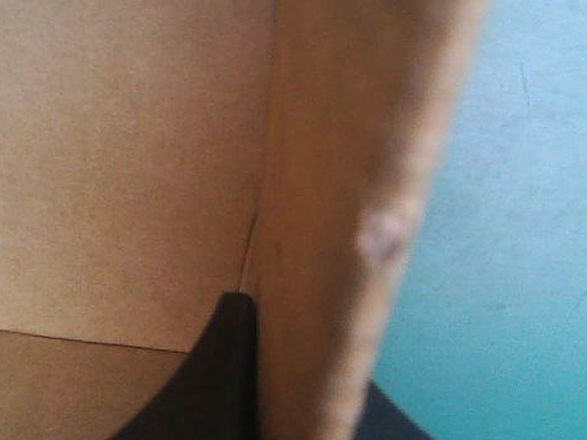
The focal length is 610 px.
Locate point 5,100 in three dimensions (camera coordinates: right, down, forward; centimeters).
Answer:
(-8.0, -3.3, 16.6)

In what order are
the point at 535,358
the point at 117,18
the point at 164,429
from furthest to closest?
1. the point at 535,358
2. the point at 117,18
3. the point at 164,429

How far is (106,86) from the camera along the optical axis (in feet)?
0.55

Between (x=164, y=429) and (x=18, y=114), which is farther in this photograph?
(x=18, y=114)

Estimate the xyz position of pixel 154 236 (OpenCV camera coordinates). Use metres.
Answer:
(-0.041, 0.005, 0.179)

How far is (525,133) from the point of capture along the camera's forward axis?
0.577 ft

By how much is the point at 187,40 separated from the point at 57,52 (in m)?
0.04

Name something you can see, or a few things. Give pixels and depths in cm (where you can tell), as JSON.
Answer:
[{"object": "tray floor", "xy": [54, 95], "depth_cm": 16.6}, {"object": "wall", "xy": [363, 157]}]

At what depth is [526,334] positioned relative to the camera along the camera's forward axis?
19.2 cm

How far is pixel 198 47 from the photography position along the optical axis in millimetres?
164

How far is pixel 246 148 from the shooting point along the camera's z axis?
172mm

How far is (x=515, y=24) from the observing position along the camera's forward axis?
0.550ft

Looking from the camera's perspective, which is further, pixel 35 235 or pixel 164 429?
pixel 35 235

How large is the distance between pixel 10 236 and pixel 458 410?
145 mm

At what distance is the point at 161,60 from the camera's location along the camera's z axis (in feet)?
0.54

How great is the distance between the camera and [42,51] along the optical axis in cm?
16.3

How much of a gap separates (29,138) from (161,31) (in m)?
0.05
